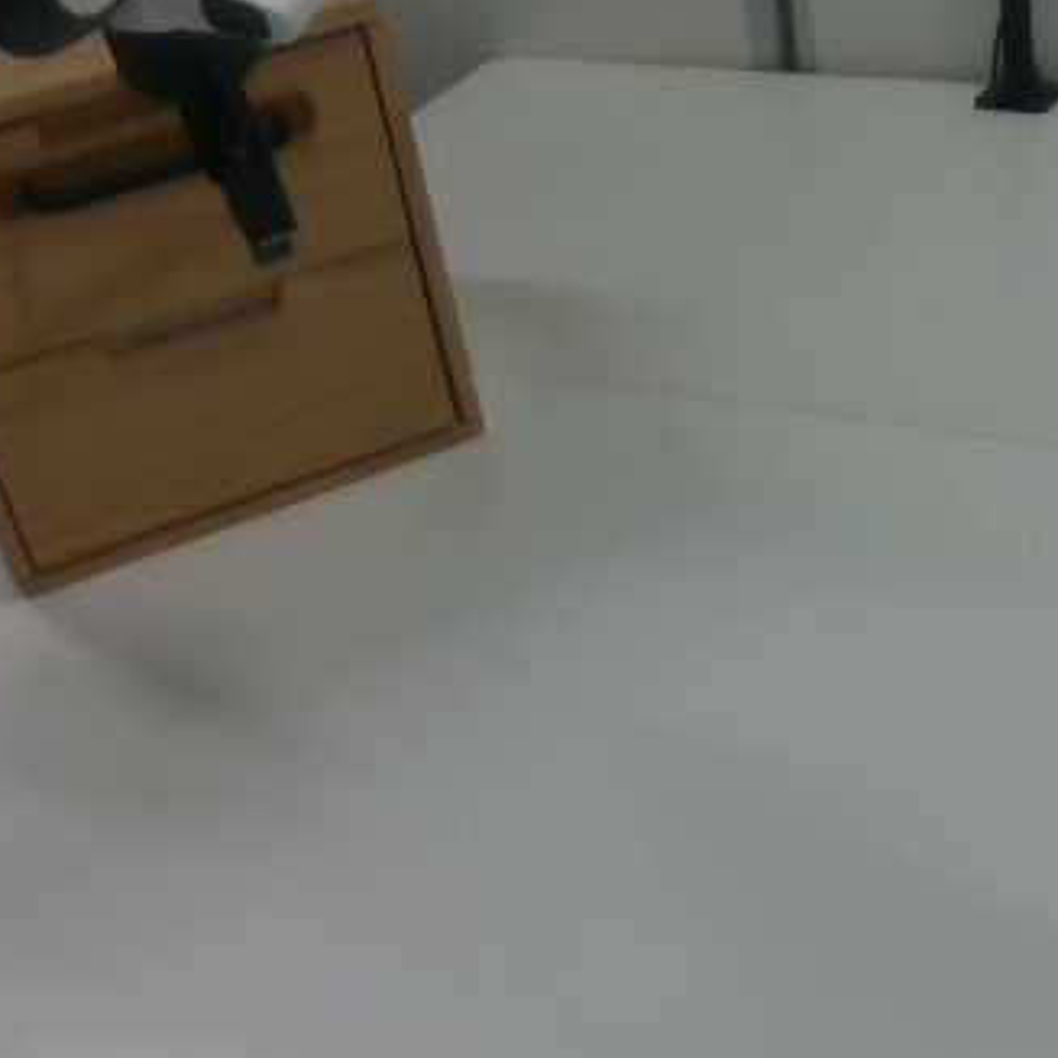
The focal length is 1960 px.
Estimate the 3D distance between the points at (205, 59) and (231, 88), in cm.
2.6
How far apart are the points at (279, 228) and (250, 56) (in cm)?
9.0
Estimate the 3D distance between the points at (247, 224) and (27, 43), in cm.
20.3
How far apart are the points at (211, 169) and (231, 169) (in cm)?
4.3
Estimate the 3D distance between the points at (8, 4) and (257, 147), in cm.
19.8
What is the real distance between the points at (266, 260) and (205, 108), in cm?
10.3
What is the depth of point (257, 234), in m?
1.02
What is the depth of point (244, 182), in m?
1.00
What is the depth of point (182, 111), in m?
1.01
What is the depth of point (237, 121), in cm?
100.1
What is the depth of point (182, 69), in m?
0.96
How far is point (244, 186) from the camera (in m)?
1.00
